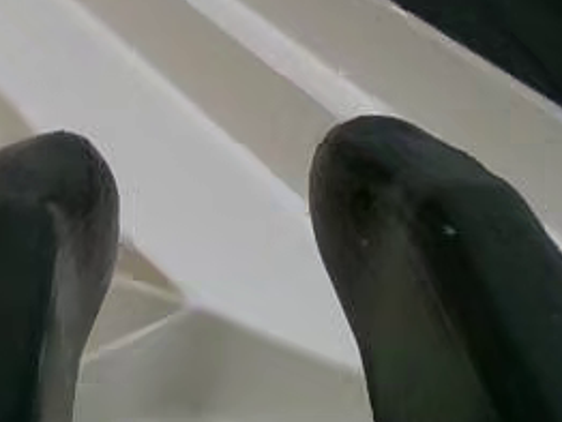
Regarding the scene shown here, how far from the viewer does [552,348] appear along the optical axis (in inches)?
2.61

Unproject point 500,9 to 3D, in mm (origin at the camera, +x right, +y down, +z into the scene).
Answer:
(83, -78, 342)

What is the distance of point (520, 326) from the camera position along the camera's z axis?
0.221ft

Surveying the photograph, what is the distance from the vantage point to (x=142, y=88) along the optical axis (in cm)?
26.1

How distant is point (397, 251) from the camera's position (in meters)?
0.082

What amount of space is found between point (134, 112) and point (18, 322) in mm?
196

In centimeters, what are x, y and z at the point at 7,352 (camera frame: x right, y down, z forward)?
(-1.9, 1.0, 6.1)

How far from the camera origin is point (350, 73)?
0.268m

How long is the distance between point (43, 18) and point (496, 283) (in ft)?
0.792

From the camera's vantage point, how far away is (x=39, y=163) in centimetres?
8.2

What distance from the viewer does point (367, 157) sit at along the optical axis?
89 mm

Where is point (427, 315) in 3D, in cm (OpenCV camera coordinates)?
(1.2, 0.8, 7.5)

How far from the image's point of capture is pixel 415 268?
7.8 cm

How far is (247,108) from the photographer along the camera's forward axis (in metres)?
0.255
